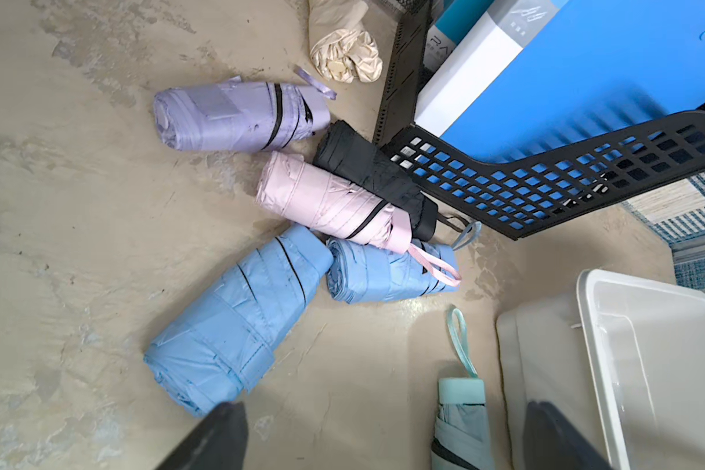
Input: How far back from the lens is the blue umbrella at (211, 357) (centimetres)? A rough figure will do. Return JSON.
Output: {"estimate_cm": 28}
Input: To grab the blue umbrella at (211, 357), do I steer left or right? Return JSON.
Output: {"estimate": "left"}
